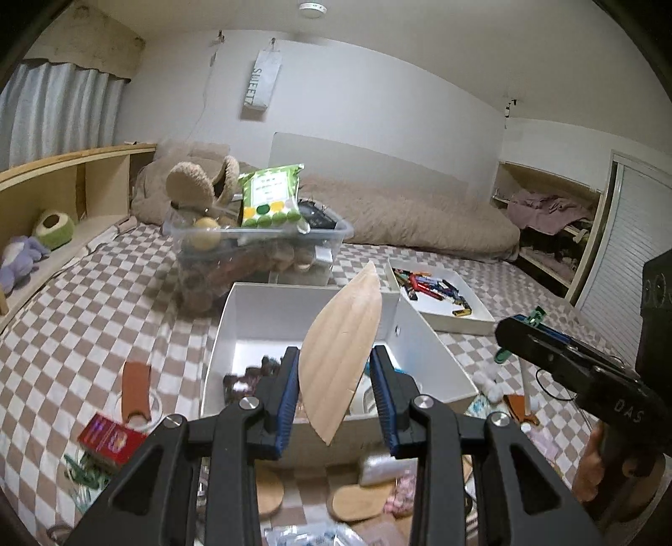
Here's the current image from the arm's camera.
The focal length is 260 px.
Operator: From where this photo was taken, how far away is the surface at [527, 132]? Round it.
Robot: It's roughly 1.04 m from the lens.
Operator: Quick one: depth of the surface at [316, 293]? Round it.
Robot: Maybe 0.45 m.
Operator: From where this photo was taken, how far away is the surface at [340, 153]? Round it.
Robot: Roughly 1.17 m.
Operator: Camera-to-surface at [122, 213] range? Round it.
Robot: The surface at [122, 213] sits about 0.74 m away.
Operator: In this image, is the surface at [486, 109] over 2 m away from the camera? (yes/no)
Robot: No.
